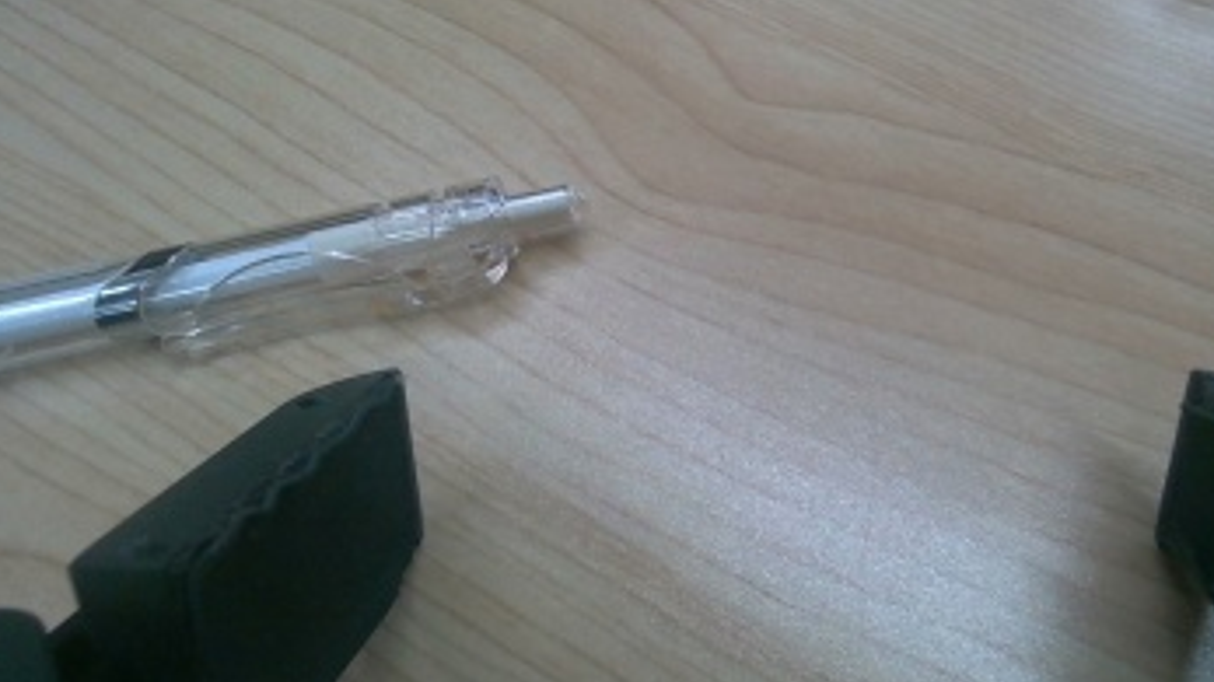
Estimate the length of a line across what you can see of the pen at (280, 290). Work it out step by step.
True size ≈ 1.5 cm
Edge pixels: (267, 229), (290, 335)
Size in pixels = √((290 - 267)² + (335 - 229)²) = 108 px
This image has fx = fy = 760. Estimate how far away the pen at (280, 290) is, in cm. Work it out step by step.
Distance = focal length × true size / size in pixels = 760 × 1.5 / 108 = 10.6 cm
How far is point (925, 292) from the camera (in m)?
0.11
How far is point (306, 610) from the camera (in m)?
0.06
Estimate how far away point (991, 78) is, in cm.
13.2
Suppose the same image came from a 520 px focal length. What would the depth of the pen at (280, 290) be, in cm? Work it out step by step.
Distance = focal length × true size / size in pixels = 520 × 1.5 / 108 = 7.2 cm
